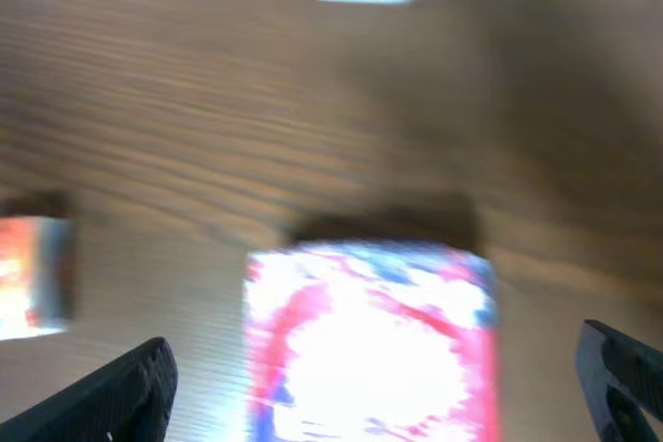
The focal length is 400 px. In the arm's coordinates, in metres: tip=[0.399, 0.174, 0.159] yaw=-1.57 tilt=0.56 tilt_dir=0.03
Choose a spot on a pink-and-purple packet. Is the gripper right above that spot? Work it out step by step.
Pink-and-purple packet: at (372, 314)
Spot straight below the gripper: (368, 315)
Gap right in the image ≈ 0.002 m
Gap up in the image ≈ 0.000 m
Image right, in the arm's axes = (cos(yaw), sin(yaw)) = (cos(-1.57), sin(-1.57)) = (0.001, -1.000)
Image up, in the arm's axes = (-sin(yaw), cos(yaw)) = (1.000, 0.001)
Move = gap right · image right + gap up · image up = 0.002 · (0.001, -1.000) + 0.000 · (1.000, 0.001) = (0.000, -0.002) m
Target = tip + move = (0.399, 0.174) + (0.000, -0.002) = (0.399, 0.172) m
Length of the move = √(0.000² + (-0.002)²) = 0.002 m
Lined up (within 0.02 m)? 0.002 < 0.02, so yes
